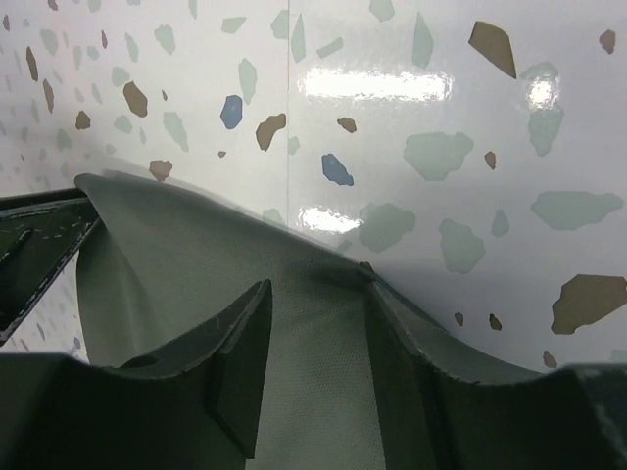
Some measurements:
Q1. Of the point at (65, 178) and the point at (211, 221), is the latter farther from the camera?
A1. No

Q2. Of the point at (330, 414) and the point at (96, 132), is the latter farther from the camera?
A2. Yes

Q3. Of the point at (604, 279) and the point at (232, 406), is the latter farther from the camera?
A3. No

